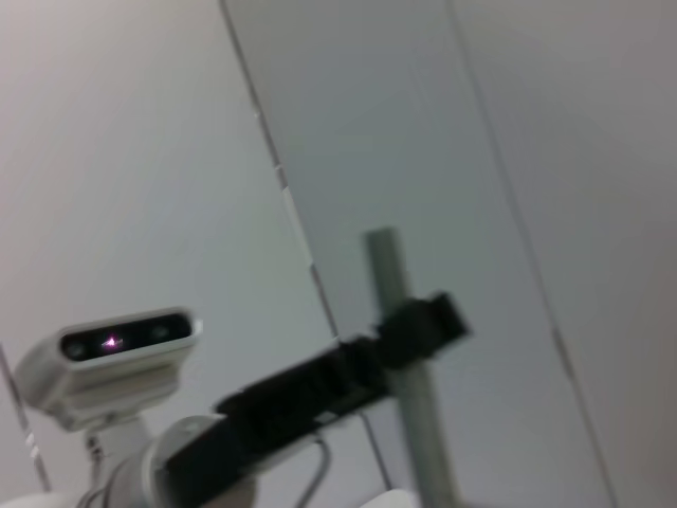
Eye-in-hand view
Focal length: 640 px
Question: What's the distance from my viewpoint to the spot at [185, 76]?
Answer: Close to 34.8 in.

Question: Which is the more distant of the spot at [18, 140] and the spot at [453, 192]?
Answer: It's the spot at [18, 140].

Question: How far back from the lens is the spot at [500, 218]?
Answer: The depth is 23.6 in.

Question: between the spot at [297, 146] and the spot at [556, 222] which is further from camera
Answer: That's the spot at [297, 146].

Question: Range to the spot at [25, 157]?
Answer: 30.6 in or so.

